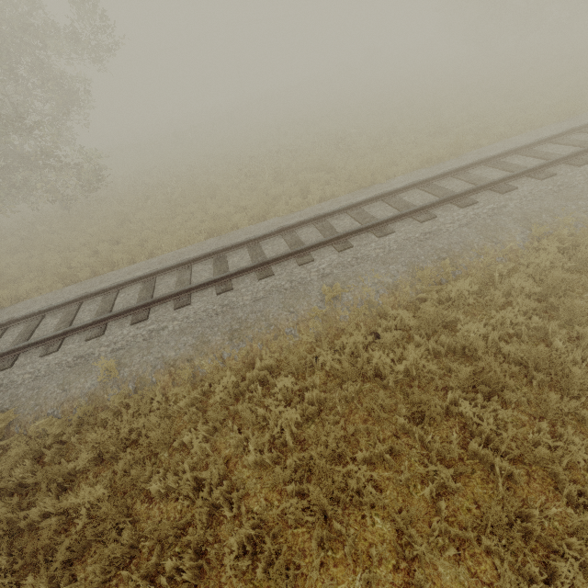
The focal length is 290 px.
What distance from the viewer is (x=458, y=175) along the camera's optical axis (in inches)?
368

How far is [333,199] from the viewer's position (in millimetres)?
10867

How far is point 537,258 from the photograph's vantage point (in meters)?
6.32

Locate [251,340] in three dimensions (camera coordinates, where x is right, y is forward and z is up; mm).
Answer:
(-901, 6199, -978)

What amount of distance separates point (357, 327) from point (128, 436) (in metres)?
4.76

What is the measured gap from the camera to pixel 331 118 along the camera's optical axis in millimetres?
22609

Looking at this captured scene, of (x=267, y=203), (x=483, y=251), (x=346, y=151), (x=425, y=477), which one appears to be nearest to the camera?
(x=425, y=477)

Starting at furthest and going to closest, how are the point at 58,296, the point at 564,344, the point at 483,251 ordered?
the point at 58,296 > the point at 483,251 > the point at 564,344

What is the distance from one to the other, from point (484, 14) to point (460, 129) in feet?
94.6

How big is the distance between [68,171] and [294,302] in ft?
54.1

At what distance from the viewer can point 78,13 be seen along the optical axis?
15773mm

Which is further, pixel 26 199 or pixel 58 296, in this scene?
pixel 26 199

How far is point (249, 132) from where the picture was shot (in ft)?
90.7

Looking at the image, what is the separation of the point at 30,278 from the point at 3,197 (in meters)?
7.04

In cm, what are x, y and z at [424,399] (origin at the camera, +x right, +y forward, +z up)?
(188, 421, -151)

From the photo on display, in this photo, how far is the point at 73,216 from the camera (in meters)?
17.3

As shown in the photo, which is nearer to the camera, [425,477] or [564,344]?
[425,477]

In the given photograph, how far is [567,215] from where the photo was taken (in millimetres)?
7039

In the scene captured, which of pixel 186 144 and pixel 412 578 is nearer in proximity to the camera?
pixel 412 578

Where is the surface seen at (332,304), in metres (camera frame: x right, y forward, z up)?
(0.83, 6.43, -0.23)

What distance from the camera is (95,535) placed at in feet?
13.9
